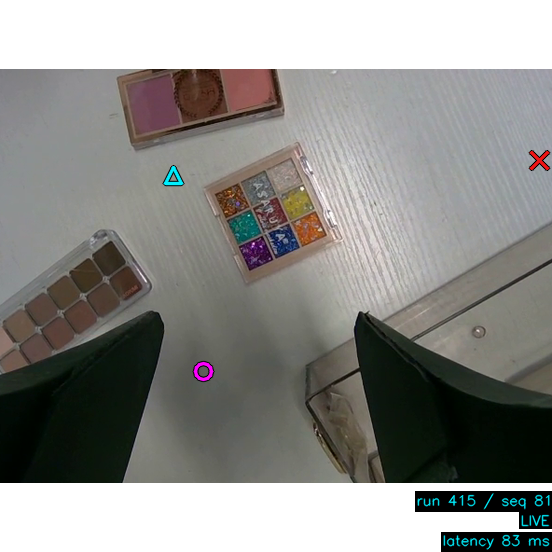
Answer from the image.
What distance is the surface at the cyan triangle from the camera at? 9.8 inches.
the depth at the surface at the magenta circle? 10.0 inches.
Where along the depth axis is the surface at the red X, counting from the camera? 9.2 inches.
